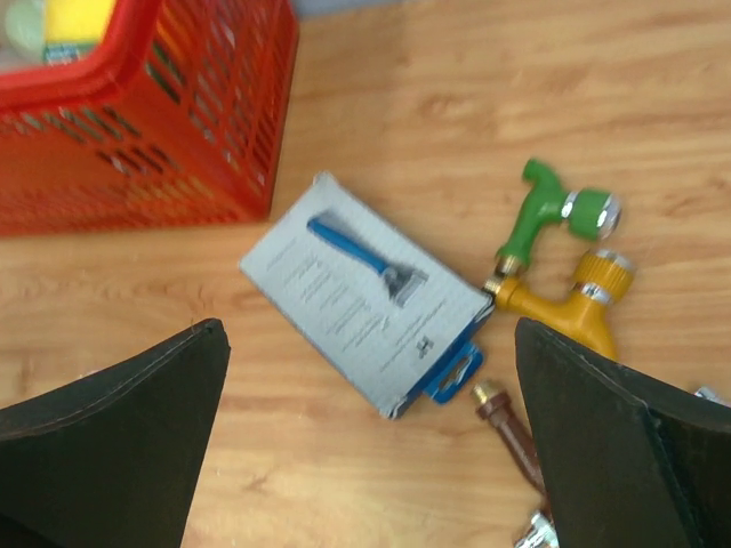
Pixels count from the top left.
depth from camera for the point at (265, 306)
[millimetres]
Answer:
445
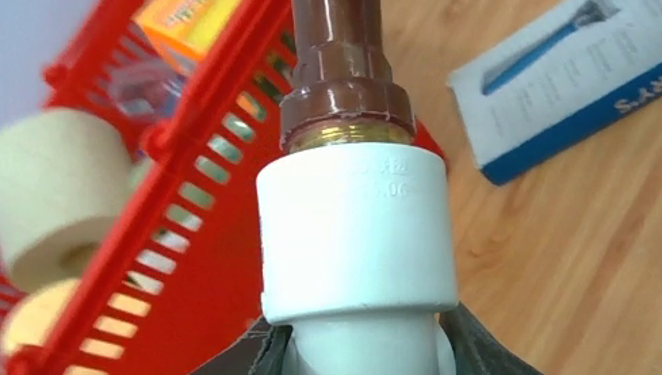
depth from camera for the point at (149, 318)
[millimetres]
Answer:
368
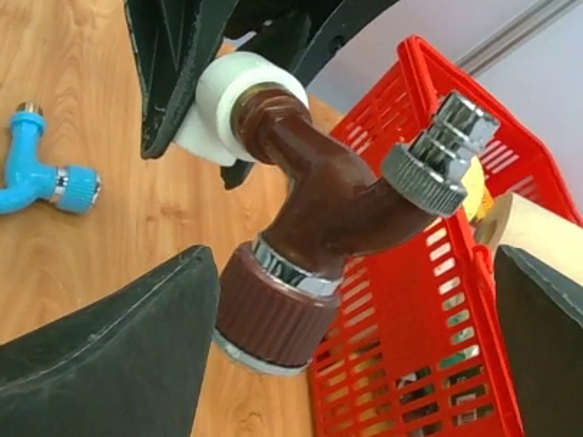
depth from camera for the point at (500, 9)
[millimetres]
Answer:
906
